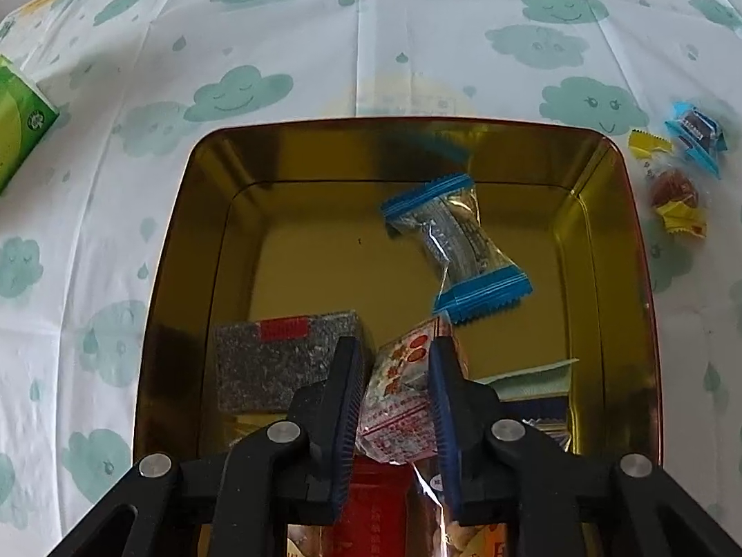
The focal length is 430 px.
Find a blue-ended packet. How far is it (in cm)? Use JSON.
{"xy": [456, 242], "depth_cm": 16.6}
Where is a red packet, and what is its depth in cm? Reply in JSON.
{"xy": [369, 554], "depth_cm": 12.6}
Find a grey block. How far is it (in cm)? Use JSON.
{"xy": [281, 361], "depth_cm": 14.5}
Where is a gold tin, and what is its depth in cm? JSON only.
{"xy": [398, 130], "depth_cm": 15.8}
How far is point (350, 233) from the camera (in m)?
0.194
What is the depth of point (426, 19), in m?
0.250
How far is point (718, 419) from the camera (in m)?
0.148
